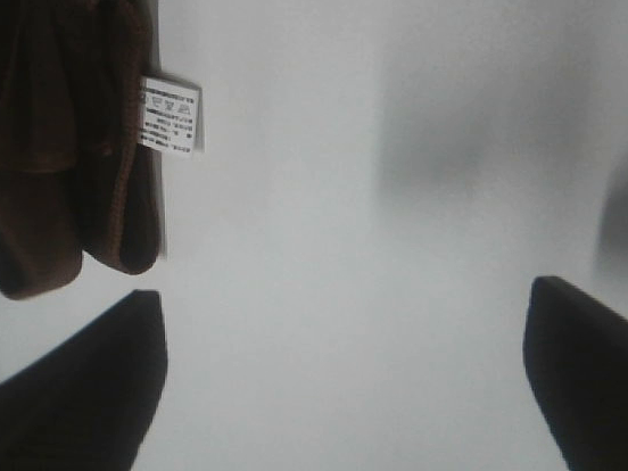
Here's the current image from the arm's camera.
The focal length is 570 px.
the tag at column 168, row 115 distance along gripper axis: 3.8 in
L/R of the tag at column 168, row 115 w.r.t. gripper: Left
